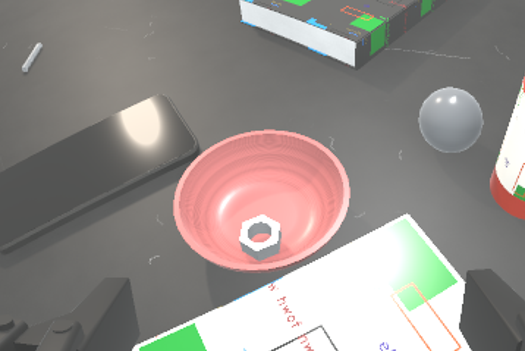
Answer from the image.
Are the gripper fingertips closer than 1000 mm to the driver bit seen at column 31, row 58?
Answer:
Yes
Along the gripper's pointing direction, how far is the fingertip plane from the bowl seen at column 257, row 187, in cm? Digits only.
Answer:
15.8
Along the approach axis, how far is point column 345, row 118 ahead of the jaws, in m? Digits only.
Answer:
0.207
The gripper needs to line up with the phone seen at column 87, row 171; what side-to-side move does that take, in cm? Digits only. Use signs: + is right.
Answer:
-13.5
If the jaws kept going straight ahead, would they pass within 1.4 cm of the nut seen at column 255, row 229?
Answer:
No
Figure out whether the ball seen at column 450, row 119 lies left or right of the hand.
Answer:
right
